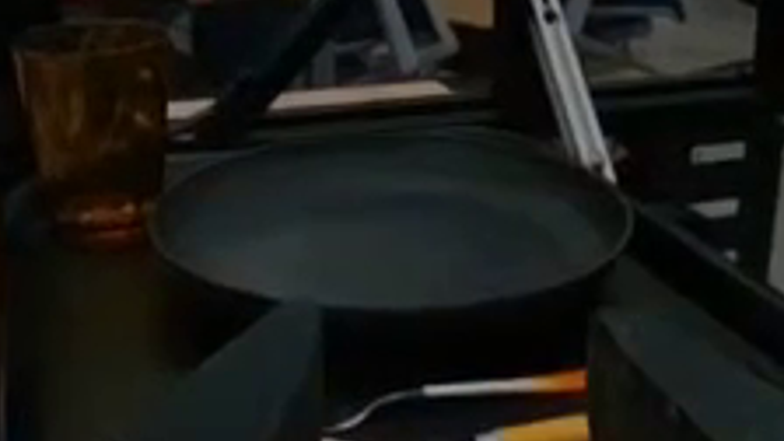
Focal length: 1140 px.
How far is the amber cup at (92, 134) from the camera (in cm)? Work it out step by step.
Actual size ≈ 7.5 cm
Edges: (33, 134), (166, 134)
Size in the image = 166 - 33 = 133 px
Depth = focal length * actual size / size in the image = 1140 * 7.5 / 133 = 64.3 cm
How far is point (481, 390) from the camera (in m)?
0.484
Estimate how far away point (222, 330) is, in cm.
53.9
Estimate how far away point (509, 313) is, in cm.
51.3
